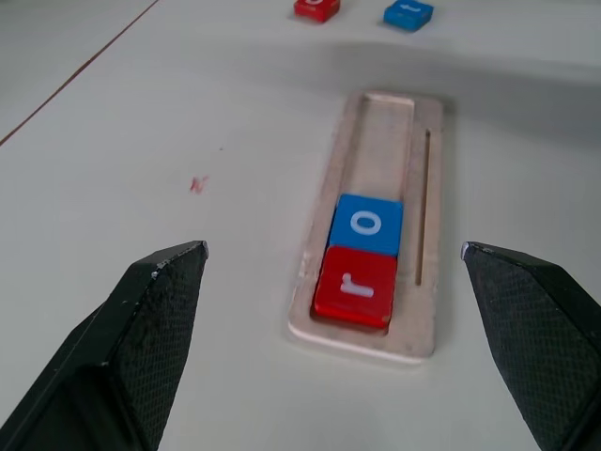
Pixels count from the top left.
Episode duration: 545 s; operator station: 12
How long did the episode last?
545 s
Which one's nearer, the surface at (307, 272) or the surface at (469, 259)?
That's the surface at (469, 259).
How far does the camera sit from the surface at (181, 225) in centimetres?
Roughly 19 cm.
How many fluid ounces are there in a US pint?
There are 16 fluid ounces in a US pint.
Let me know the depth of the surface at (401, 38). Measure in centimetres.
Its depth is about 29 cm.
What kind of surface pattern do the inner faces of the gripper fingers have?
They have a fine, mesh-like texture.
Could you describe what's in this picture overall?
A shallow, light-coloured tray sits on a pale tabletop, holding a blue block and a red block with white characters on them. Another red block and another blue block lie farther back on the table. Two dark gripper fingers frame the view from the left and right.
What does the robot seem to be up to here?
It seems to be placing lettered blocks into a tray, perhaps to spell something.
